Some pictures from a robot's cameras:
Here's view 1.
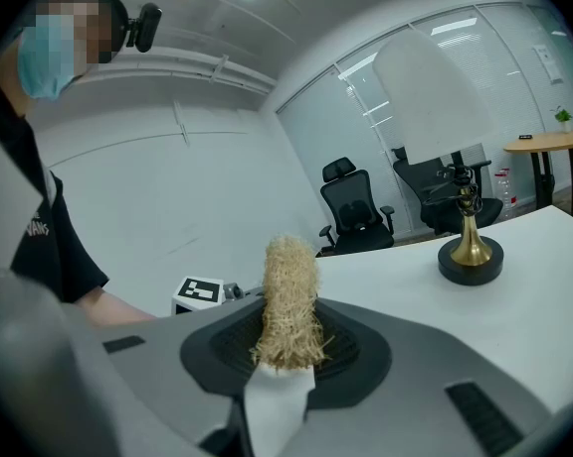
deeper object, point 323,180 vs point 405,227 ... point 323,180
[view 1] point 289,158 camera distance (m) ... 2.15
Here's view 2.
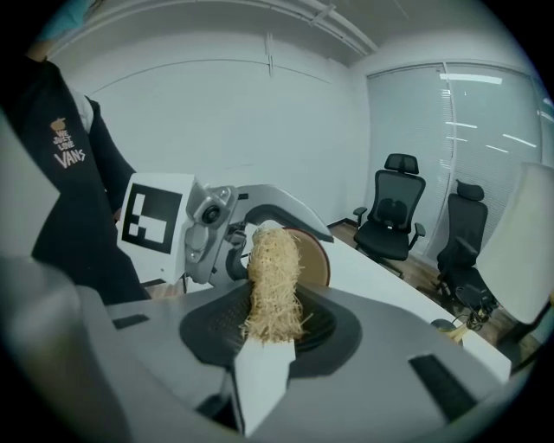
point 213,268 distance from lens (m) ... 0.12
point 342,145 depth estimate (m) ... 1.59
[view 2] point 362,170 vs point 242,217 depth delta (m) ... 1.56
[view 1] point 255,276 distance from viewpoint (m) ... 1.51
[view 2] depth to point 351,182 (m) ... 1.91
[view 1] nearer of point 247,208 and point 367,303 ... point 367,303
